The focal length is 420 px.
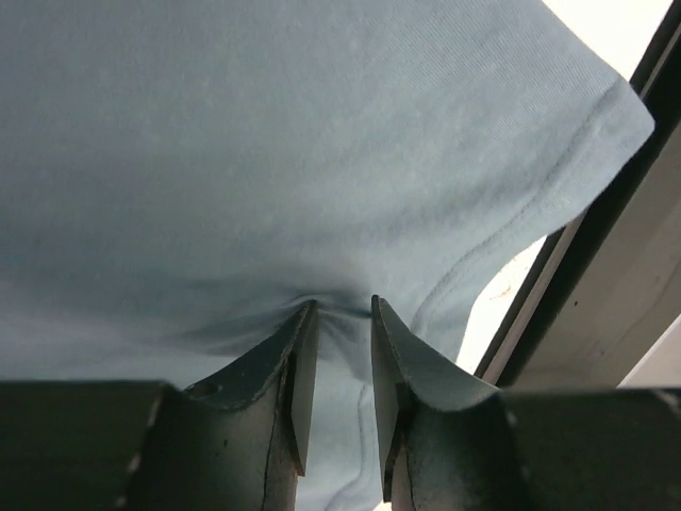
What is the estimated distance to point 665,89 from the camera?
0.150 meters

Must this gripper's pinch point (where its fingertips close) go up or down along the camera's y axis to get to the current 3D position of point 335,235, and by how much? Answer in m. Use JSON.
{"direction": "up", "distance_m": 0.026}

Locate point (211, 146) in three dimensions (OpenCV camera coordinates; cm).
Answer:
(-3.6, -2.9, 11.0)

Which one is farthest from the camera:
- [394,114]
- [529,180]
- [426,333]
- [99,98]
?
[426,333]

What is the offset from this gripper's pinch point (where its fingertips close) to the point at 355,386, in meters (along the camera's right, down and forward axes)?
(0.006, 0.041, 0.044)

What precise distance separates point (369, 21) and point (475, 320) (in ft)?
0.466

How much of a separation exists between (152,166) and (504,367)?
0.213 metres

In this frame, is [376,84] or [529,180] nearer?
[376,84]

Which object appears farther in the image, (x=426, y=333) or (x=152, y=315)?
(x=426, y=333)

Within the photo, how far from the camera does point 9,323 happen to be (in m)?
0.118

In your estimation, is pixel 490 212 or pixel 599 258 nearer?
pixel 490 212

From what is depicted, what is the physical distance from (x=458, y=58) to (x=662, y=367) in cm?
33.2

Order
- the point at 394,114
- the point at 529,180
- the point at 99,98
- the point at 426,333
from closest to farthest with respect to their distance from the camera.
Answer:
the point at 99,98, the point at 394,114, the point at 529,180, the point at 426,333

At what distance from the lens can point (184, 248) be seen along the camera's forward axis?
0.124 meters

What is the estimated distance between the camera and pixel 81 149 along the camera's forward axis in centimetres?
10.0

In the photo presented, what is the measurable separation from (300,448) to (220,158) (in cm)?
7.8

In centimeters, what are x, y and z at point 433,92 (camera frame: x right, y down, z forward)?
(2.5, -4.7, 11.9)

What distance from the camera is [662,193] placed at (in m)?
0.185

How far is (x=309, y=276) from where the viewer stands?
5.64 inches

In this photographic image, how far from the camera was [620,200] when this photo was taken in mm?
182

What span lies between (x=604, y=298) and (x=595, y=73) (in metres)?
0.140

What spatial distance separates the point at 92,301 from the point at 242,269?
44 mm

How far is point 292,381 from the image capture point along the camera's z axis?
3.52 inches

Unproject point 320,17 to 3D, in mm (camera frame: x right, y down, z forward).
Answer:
(-6, -57, 99)

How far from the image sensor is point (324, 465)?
0.217m

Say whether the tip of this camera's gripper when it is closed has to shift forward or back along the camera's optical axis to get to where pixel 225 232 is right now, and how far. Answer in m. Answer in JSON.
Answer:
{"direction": "back", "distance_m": 0.025}

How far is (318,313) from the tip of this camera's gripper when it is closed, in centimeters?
1.0
